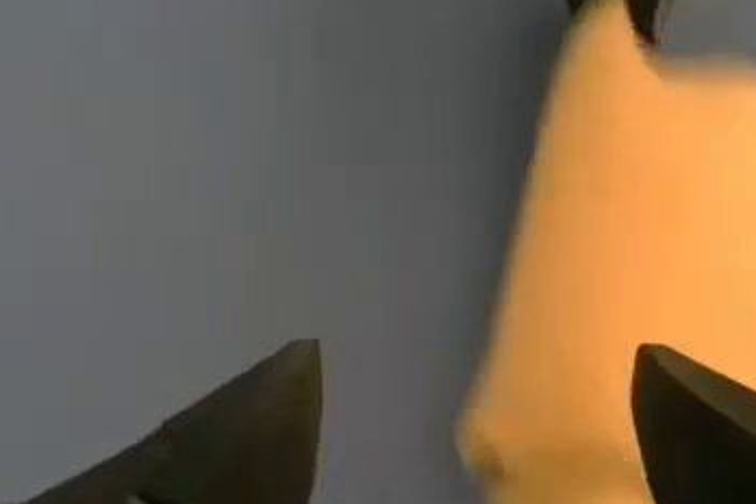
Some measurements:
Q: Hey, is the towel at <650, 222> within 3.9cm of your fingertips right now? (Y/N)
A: N
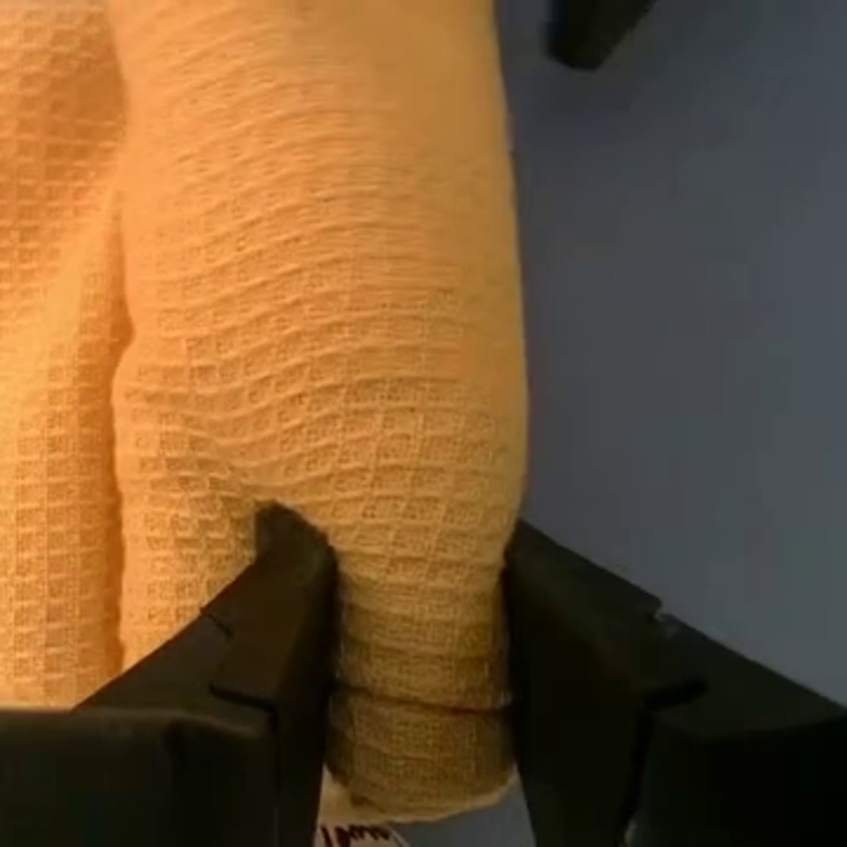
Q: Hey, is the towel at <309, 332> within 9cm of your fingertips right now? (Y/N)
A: Y
